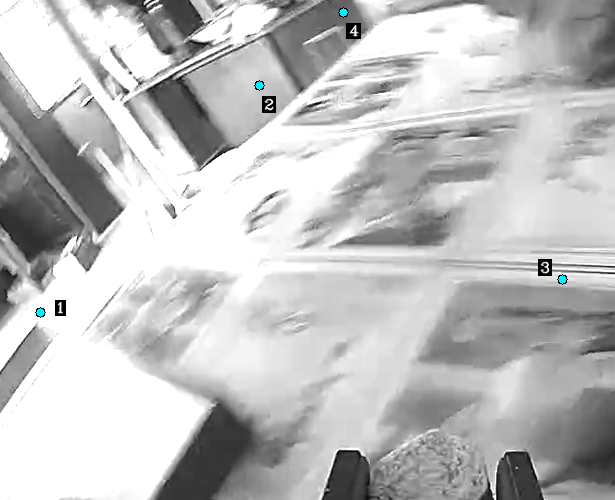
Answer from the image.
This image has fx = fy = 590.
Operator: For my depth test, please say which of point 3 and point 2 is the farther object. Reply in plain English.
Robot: Point 2 sits farther back.
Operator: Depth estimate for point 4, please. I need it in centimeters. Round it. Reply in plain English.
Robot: I'd say 139 cm.
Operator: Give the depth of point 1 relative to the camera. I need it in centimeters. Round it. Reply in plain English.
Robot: Point 1 sits about 319 cm away.
